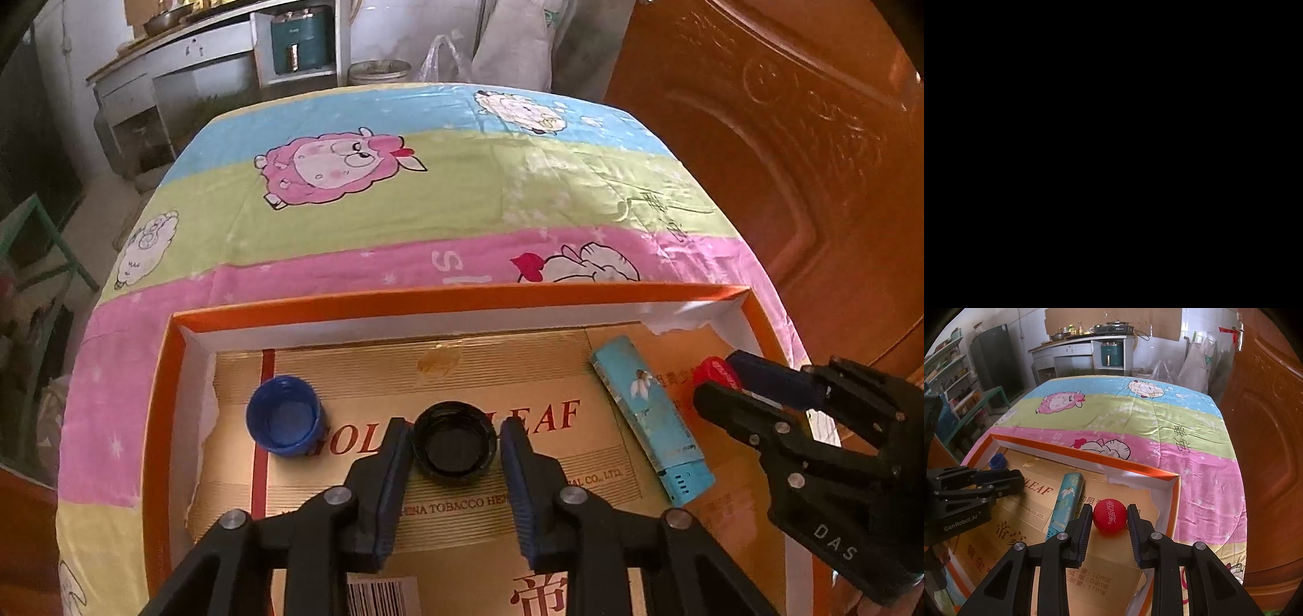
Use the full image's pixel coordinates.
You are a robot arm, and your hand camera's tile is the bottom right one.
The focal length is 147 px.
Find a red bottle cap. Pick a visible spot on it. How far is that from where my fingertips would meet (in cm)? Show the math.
Where the fingertips would meet: at (1111, 510), depth ≈ 12.9 cm
Red bottle cap: at (1110, 517), depth ≈ 11.2 cm
Forward = object depth - fingertip depth = 11.2 - 12.9 = -1.7 cm
Right of the fingertips ≈ -0.2 cm
Down from the fingertips ≈ 0.1 cm
Distance = √(forward² + right² + down²) = √((-1.7)² + (-0.2)² + 0.1²) = 1.7 cm
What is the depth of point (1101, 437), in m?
0.208
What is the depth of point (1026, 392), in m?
1.991
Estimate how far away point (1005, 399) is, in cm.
108.5
